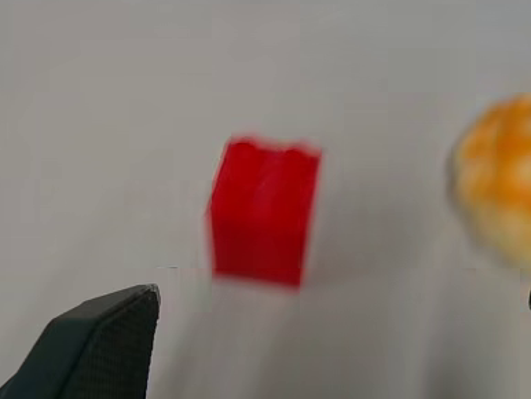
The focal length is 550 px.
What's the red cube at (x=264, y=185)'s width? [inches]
1.2 inches
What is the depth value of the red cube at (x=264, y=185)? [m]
0.170 metres
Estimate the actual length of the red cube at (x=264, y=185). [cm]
4.6 centimetres
